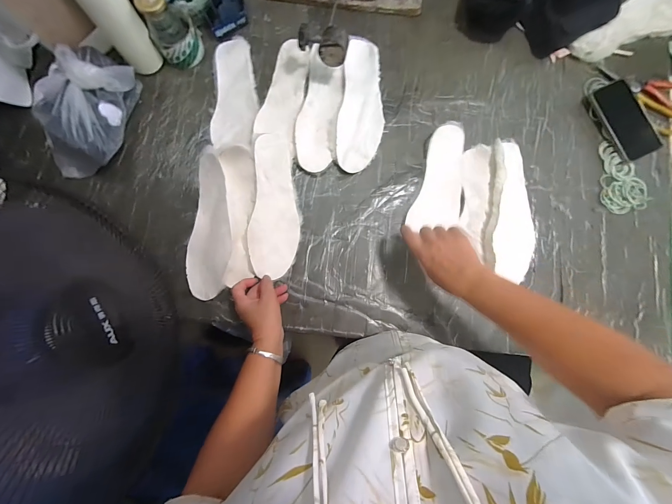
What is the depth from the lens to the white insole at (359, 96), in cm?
58.3
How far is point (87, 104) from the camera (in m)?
0.495
